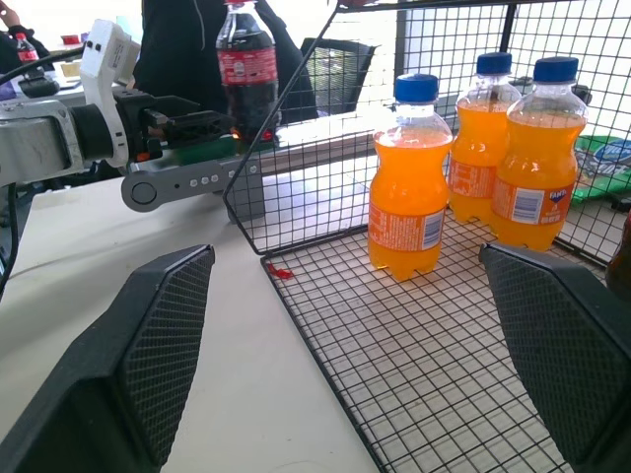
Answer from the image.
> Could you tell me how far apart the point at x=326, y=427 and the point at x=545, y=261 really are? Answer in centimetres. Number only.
19
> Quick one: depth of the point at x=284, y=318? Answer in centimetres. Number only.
31
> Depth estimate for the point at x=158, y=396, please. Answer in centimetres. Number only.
7
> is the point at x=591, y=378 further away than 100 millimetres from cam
No
